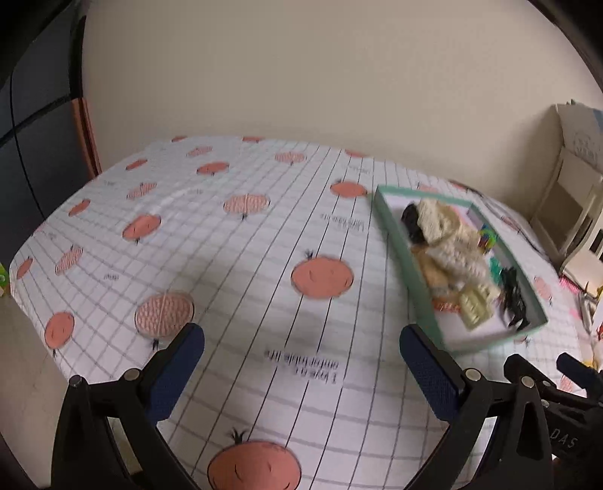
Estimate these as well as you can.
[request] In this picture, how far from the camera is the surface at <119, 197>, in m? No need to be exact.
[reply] 0.37 m.
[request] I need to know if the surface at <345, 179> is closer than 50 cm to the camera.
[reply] Yes.
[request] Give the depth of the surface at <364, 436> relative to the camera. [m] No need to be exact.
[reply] 0.14 m.
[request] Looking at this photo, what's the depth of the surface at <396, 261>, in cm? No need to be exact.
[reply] 28 cm.
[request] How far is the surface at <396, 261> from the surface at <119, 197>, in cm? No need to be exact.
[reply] 54 cm.
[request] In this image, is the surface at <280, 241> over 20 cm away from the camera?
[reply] Yes.
